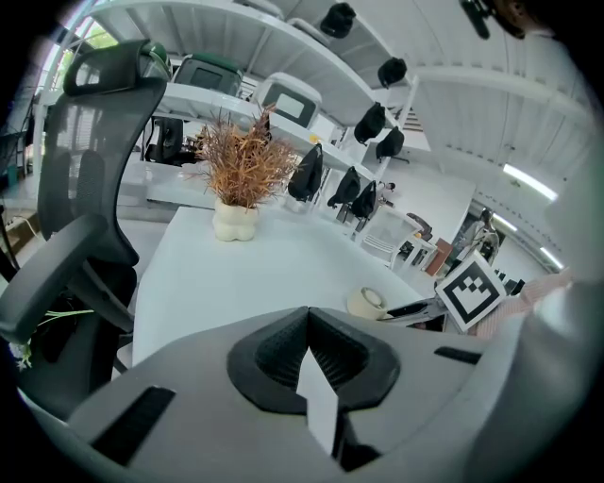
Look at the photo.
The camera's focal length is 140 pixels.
Camera-wise, the spot at pixel (405, 310) or the spot at pixel (348, 127), which is closer? Use a full sentence.
Of the spot at pixel (348, 127) and the spot at pixel (405, 310), the one nearer the lens is the spot at pixel (405, 310).

How far away does the spot at pixel (396, 177) sit from the point where this was shot? No need to be exact. Use a full sentence.
In camera coordinates, the spot at pixel (396, 177) has a depth of 3.64 m.

How far away does the spot at pixel (281, 162) sit from the point where this was shot? No need to be exact. Use a full sentence.
The camera's distance to the spot at pixel (281, 162) comes out to 0.26 m.

How far does the camera sit from the spot at pixel (281, 341)? No need to be exact. Use a full sentence.
From the lens, the spot at pixel (281, 341) is about 0.07 m away.

Camera distance of the spot at pixel (311, 211)? No need to be exact. Use a full sentence.
The spot at pixel (311, 211) sits 1.02 m from the camera.

What's the range from the camera to the spot at pixel (271, 328)? No need to be exact. Use a full sentence.
The distance between the lens and the spot at pixel (271, 328) is 0.07 m.

In three-dimensional space, how far apart are the spot at pixel (271, 328) and the spot at pixel (405, 310)? No need to be exact. Use a full sentence.
In the real scene, the spot at pixel (271, 328) and the spot at pixel (405, 310) are separated by 0.26 m, point to point.

